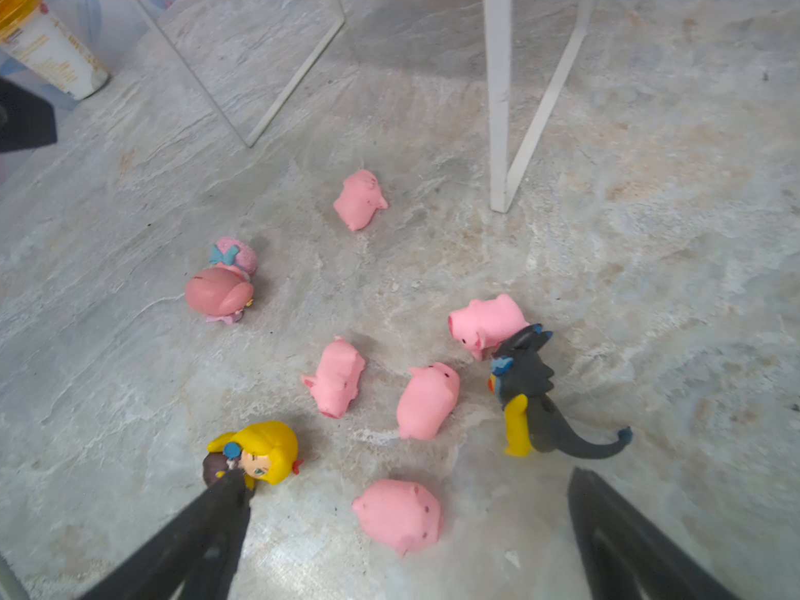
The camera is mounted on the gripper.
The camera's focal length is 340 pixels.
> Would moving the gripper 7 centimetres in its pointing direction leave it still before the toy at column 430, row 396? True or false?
True.
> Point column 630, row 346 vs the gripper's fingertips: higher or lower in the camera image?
Point column 630, row 346 is higher in the camera image.
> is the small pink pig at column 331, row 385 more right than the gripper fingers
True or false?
False.
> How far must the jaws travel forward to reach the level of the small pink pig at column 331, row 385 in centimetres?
The small pink pig at column 331, row 385: 10.7 centimetres.
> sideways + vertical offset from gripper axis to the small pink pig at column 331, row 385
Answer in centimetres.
The gripper should go 5.4 centimetres left and 5.8 centimetres down.
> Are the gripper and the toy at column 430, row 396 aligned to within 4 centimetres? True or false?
False.
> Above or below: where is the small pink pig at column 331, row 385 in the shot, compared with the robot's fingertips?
The small pink pig at column 331, row 385 appears above the robot's fingertips in the shot.
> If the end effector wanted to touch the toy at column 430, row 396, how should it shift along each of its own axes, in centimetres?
Measured from the fingertips in the gripper frame, the toy at column 430, row 396 lies 0.8 centimetres right, 5.5 centimetres down and 9.5 centimetres forward.
